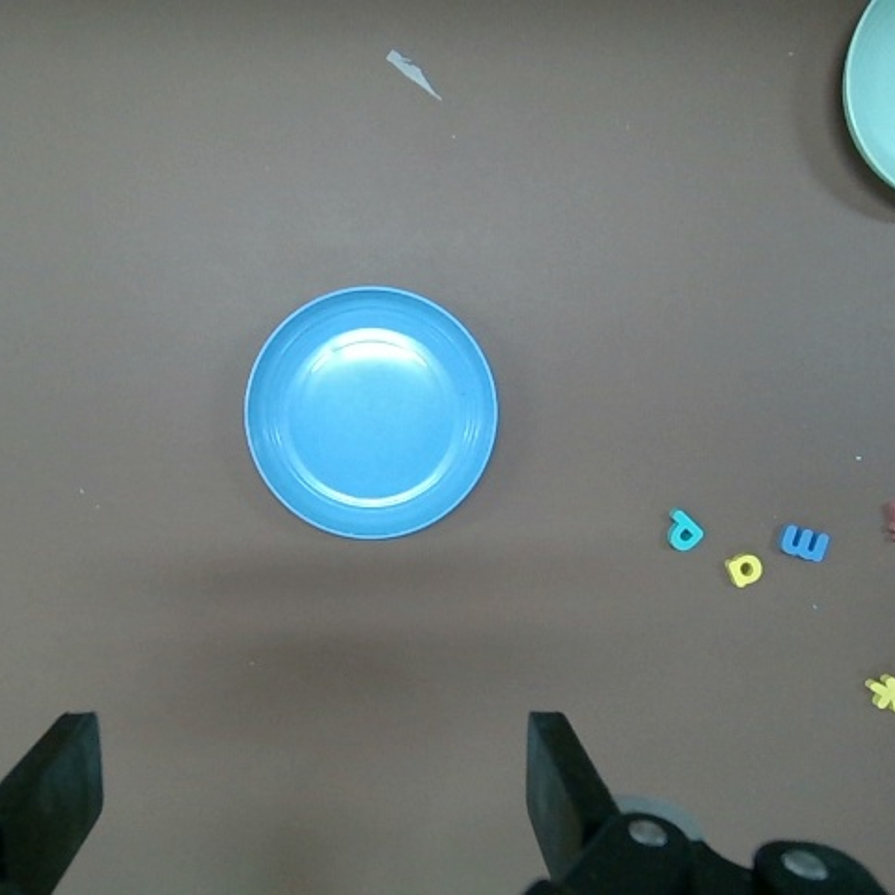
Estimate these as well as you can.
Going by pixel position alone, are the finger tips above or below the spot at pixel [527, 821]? above
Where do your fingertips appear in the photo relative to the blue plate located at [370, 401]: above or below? below
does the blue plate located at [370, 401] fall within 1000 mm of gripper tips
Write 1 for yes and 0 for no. 1
